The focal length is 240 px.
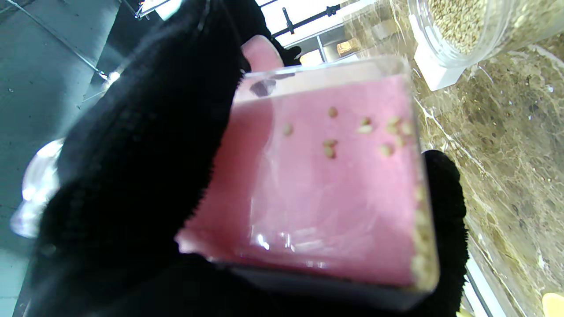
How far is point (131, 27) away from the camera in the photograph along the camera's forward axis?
2.42 meters

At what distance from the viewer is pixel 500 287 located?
368 millimetres

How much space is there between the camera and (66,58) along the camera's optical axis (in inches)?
75.07

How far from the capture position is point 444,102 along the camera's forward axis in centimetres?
32.9

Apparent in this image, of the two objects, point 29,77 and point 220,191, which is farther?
point 29,77

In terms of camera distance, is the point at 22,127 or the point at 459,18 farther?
the point at 22,127

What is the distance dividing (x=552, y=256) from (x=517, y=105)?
162 mm

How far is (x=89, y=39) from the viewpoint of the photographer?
2.09 metres

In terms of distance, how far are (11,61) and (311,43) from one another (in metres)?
2.13

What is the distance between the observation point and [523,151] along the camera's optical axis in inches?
8.92

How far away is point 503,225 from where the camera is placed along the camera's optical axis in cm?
30.2

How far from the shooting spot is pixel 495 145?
0.26 metres

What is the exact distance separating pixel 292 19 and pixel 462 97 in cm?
93.9

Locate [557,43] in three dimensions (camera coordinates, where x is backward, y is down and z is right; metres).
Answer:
(-0.161, -0.083, 0.189)

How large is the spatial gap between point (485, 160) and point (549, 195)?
8.3 centimetres

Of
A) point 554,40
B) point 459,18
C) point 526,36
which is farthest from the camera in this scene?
point 554,40

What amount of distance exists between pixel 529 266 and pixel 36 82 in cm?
267.7

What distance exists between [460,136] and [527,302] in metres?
0.23

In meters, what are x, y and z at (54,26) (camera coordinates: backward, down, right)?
(-1.897, -1.090, -1.857)

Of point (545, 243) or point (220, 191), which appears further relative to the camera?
point (545, 243)

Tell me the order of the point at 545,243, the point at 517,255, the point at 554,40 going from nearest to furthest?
the point at 554,40
the point at 545,243
the point at 517,255

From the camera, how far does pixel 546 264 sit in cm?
25.0

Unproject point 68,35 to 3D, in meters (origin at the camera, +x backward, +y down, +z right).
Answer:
(-1.962, -1.054, -1.804)
